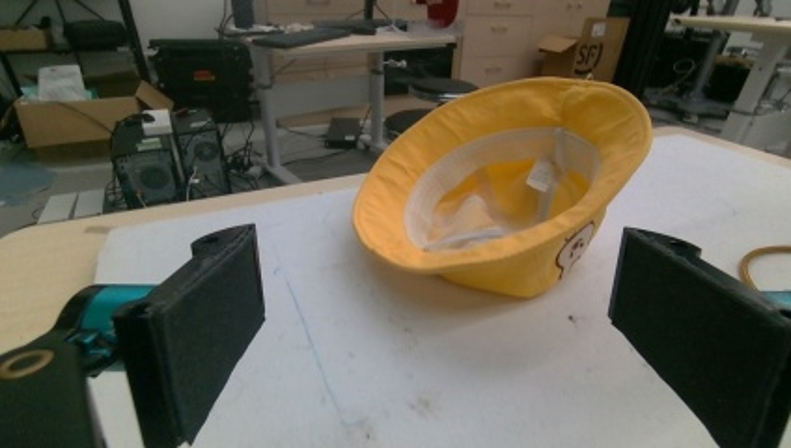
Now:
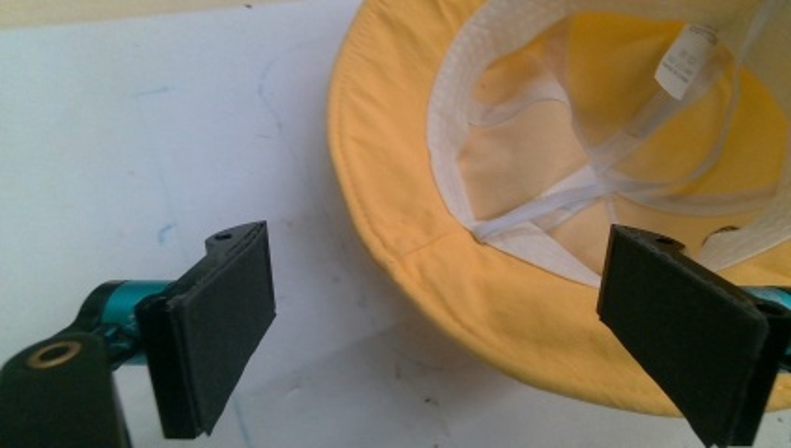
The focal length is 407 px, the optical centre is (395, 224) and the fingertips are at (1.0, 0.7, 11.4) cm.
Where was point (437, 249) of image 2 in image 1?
[401, 250]
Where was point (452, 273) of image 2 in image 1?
[407, 254]
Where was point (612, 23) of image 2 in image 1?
[502, 166]
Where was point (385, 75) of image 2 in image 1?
[381, 199]
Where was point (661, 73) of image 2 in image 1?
[530, 181]
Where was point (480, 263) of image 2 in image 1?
[423, 253]
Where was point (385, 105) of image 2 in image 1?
[381, 209]
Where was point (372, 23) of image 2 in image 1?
[374, 179]
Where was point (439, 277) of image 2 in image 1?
[400, 254]
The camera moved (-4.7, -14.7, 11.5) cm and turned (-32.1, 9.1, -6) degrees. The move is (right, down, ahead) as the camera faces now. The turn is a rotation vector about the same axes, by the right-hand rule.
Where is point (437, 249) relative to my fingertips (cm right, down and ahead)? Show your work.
In image 1: (401, 250)
Lens distortion: small
With the camera's turn undone = (401, 250) rotated by (32.1, -9.1, 6) degrees = (341, -1)
Shift in y = -1 - 249 = -250 px
Pixels from centre = -1 - 224 = -225 px
Depth = (focal length × move down - pixels from centre × move ahead) / shift = (407 × (-14.7) - (-225) × 11.5) / (-250) = (-5982.9 - (-2587.5)) / (-250) = -3395.4 / (-250) = 13.6 cm
Right of the camera = (x - centre x) × depth / focal length = (437 - 395) × 13.6 / 407 = 1.4 cm
Down from the camera = (y - centre y) × depth / focal length = (249 - 224) × 13.6 / 407 = 0.8 cm
From the fingertips = (right, down, depth) - fingertips = (1.4, 0.8, 13.6) - (1.0, 0.7, 11.4) = (0.4, 0.1, 2.2) cm
Between the fingers? no
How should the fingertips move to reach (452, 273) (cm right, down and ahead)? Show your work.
In image 1: (407, 254)
Lens distortion: small
With the camera's turn undone = (407, 254) rotated by (32.1, -9.1, 6) degrees = (347, 5)
Shift in y = 5 - 273 = -268 px
Pixels from centre = 5 - 224 = -219 px
Depth = (focal length × move down - pixels from centre × move ahead) / shift = (407 × (-14.7) - (-219) × 11.5) / (-268) = (-5982.9 - (-2518.5)) / (-268) = -3464.4 / (-268) = 12.9 cm
Right of the camera = (x - centre x) × depth / focal length = (452 - 395) × 12.9 / 407 = 1.8 cm
Down from the camera = (y - centre y) × depth / focal length = (273 - 224) × 12.9 / 407 = 1.6 cm
From the fingertips = (right, down, depth) - fingertips = (1.8, 1.6, 12.9) - (1.0, 0.7, 11.4) = (0.8, 0.9, 1.5) cm
Between the fingers? maybe
